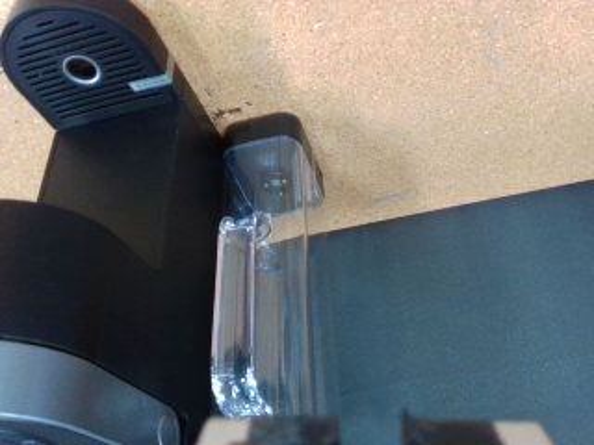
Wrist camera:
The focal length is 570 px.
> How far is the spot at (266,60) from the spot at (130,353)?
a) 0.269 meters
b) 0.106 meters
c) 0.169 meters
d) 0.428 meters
a
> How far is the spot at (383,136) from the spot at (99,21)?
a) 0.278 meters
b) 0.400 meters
a
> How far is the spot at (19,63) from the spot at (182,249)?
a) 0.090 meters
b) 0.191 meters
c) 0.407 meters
b
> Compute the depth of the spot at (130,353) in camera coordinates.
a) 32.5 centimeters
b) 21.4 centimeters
a
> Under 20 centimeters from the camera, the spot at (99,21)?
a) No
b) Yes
a
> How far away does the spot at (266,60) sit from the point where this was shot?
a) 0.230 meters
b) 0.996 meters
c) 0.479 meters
c
